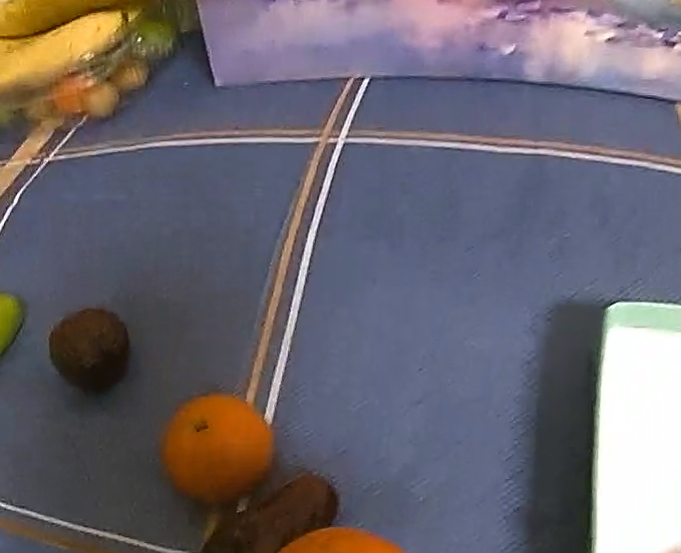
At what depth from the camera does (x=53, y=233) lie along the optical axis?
1.066 feet

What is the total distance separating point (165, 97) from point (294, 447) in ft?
0.926

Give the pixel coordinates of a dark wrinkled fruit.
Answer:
(272, 529)

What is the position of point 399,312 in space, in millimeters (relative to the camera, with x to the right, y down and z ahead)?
(24, 14, 249)

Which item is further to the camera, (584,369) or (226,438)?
(584,369)

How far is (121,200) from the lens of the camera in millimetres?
330

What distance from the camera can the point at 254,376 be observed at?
0.790 ft

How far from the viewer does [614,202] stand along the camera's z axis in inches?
10.79

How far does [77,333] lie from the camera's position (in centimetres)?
24.1

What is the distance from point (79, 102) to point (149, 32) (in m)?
0.069

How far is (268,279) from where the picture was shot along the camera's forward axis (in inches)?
10.70

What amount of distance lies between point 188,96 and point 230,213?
0.139m

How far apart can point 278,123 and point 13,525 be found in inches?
9.99

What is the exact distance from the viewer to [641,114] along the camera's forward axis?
0.322 m

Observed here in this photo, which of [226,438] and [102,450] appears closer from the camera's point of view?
[226,438]

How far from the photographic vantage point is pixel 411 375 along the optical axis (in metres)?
0.230

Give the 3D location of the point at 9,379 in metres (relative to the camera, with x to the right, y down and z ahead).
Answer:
(-0.159, 0.042, 0.263)

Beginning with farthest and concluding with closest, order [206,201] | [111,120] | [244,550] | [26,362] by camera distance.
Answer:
1. [111,120]
2. [206,201]
3. [26,362]
4. [244,550]
